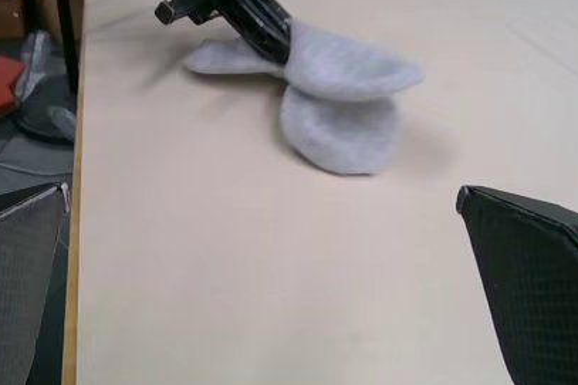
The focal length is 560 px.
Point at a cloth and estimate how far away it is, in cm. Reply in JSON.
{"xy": [338, 111], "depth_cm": 33.5}
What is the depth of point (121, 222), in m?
0.266
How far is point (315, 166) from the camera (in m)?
0.303
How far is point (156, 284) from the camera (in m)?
0.235
